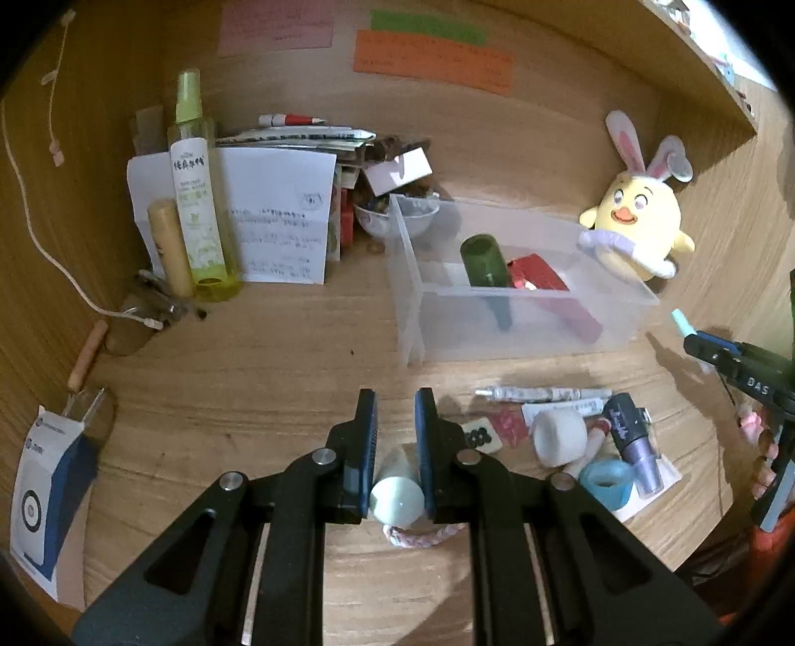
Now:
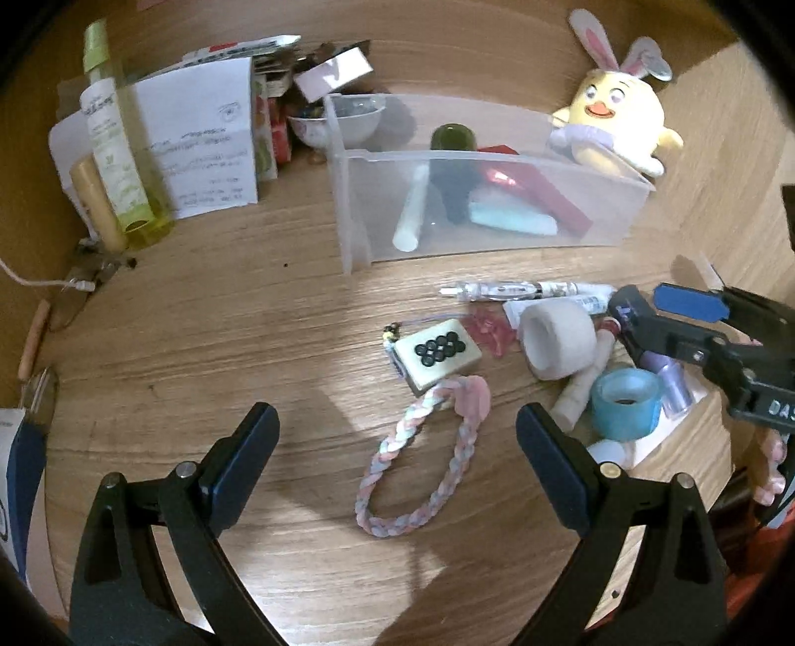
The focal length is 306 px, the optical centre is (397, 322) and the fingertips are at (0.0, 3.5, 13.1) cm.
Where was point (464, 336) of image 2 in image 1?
[491, 431]
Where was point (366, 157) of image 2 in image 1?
[437, 291]
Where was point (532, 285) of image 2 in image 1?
[545, 391]
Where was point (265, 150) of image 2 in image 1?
[332, 233]
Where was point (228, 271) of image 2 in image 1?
[297, 347]
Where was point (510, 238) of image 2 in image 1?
[533, 345]
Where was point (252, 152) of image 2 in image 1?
[326, 242]
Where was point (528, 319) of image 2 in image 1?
[538, 423]
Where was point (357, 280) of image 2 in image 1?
[410, 374]
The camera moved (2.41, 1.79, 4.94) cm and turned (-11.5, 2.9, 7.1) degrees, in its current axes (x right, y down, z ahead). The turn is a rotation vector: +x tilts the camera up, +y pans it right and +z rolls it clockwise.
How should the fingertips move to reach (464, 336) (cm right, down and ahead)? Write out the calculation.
In image 1: (491, 431)
Lens distortion: too large to triangulate
Depth by eye: about 14.1 cm
Right of the camera = (x - centre x) * depth / focal length = (464 - 397) * 14.1 / 306 = 3.1 cm
Down from the camera = (y - centre y) * depth / focal length = (336 - 322) * 14.1 / 306 = 0.6 cm
From the fingertips = (right, down, depth) - fingertips = (3.1, 0.6, 14.1) - (0.0, 3.5, 13.1) = (3.1, -2.9, 1.0) cm
Between the fingers? no
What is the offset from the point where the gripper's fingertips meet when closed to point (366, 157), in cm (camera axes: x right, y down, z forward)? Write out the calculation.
In image 1: (437, 291)
Lens distortion: too large to triangulate
Depth by eye: about 12.4 cm
Right of the camera: about -1.4 cm
Down from the camera: about -7.4 cm
From the fingertips = (right, down, depth) - fingertips = (-1.4, -7.4, 12.4) - (0.0, 3.5, 13.1) = (-1.4, -10.9, -0.7) cm
Between the fingers? no
